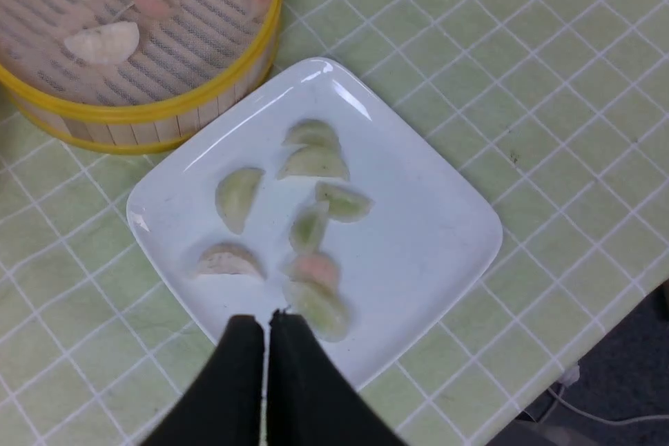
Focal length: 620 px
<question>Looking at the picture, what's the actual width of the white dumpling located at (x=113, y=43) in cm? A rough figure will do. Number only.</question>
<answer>3</answer>
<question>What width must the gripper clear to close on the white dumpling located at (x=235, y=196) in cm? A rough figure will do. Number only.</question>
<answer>3</answer>
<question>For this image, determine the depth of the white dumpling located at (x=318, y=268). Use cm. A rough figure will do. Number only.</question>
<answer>48</answer>
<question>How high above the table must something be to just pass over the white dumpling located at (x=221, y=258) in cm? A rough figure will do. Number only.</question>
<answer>2</answer>
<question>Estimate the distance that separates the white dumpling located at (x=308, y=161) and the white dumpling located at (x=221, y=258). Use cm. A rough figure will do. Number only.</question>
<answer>11</answer>
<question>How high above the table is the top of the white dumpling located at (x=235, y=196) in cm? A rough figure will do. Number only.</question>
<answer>2</answer>
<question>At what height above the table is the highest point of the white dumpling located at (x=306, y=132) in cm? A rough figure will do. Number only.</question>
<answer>2</answer>
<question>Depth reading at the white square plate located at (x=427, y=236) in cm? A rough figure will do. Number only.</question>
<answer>50</answer>
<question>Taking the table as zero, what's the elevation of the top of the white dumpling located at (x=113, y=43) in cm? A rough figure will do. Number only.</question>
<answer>5</answer>
